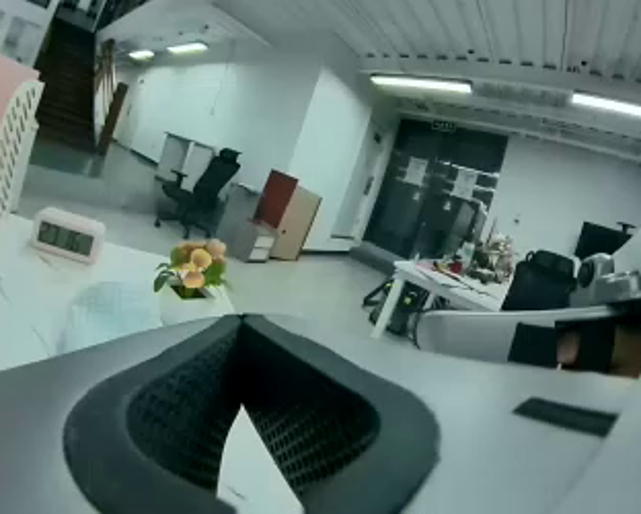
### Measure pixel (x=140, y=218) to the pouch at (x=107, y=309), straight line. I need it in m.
Straight line: 2.945 metres.

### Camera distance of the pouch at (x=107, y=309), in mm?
Roughly 345 millimetres from the viewpoint.

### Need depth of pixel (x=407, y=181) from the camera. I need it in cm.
About 472.9 centimetres from the camera.

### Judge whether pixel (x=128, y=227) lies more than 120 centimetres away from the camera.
Yes

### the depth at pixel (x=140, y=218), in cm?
Its depth is about 281.7 centimetres.

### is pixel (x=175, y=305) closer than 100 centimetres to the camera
Yes

